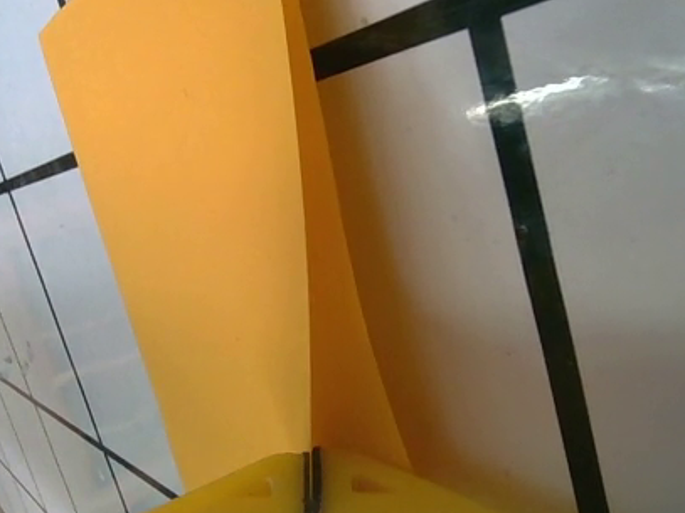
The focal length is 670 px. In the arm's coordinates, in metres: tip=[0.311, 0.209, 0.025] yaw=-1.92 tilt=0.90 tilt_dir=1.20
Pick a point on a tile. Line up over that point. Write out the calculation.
Tile: pixel (675, 79)
Spot straight below the gripper: (382, 444)
Offset right in the picture ≈ 0.032 m
Offset up in the picture ≈ 0.059 m
Picture right, in the arm's axes = (cos(yaw), sin(yaw)) = (cos(-1.92), sin(-1.92)) = (-0.342, -0.940)
Picture up, in the arm's axes = (-sin(yaw), cos(yaw)) = (0.940, -0.342)
Move = offset right · picture right + offset up · picture up = 0.032 · (-0.342, -0.940) + 0.059 · (0.940, -0.342) = (0.045, -0.050) m
New position = tip + move = (0.311, 0.209) + (0.045, -0.050) = (0.356, 0.159) m
Distance to move = √(0.045² + (-0.050)²) = 0.067 m
Lined up before moving (within 0.02 m)? 0.067 ≥ 0.02, so no
